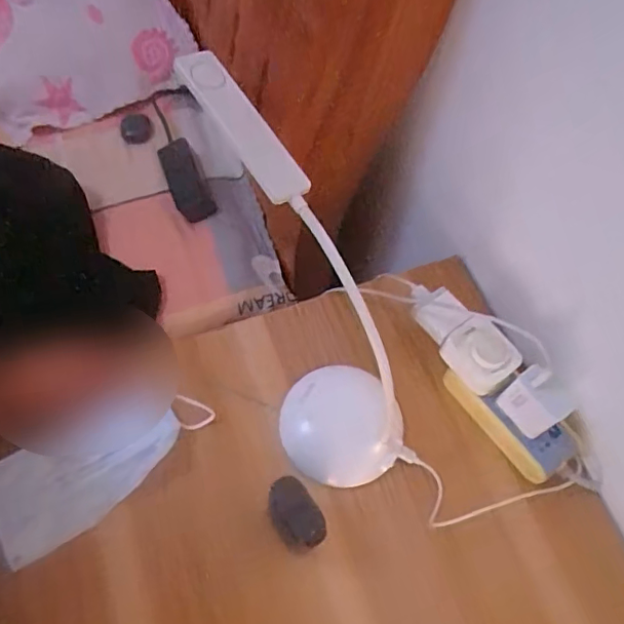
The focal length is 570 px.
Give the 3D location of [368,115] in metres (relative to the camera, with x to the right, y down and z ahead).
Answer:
(0.065, -0.225, 0.652)

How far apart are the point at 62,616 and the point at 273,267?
566 millimetres

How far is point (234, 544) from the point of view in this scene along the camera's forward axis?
50.8 cm

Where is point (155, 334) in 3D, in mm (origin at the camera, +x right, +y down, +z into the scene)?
(-151, 21, 549)

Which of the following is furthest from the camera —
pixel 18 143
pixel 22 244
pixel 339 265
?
pixel 18 143

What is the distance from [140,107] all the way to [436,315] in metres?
0.68

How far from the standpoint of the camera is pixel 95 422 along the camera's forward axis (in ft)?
1.71

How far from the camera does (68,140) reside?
3.026 ft

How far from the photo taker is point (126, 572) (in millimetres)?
485

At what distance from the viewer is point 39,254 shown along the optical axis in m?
0.81

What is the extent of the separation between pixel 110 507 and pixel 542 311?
1.764ft

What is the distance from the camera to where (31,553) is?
1.559ft

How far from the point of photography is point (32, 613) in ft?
1.50

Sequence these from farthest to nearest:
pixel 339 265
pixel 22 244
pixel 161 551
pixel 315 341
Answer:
1. pixel 22 244
2. pixel 315 341
3. pixel 161 551
4. pixel 339 265

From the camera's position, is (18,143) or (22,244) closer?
(22,244)

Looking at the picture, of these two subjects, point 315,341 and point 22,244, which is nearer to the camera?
point 315,341

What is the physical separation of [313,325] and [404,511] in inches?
7.78

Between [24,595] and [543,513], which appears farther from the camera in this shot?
[543,513]

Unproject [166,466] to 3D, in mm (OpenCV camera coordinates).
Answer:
(-131, 139, 514)

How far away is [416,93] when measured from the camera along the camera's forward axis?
62.5 centimetres

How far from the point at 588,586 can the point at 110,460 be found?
0.44 meters

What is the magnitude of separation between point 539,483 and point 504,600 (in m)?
0.11

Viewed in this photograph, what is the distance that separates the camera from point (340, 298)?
0.59 meters
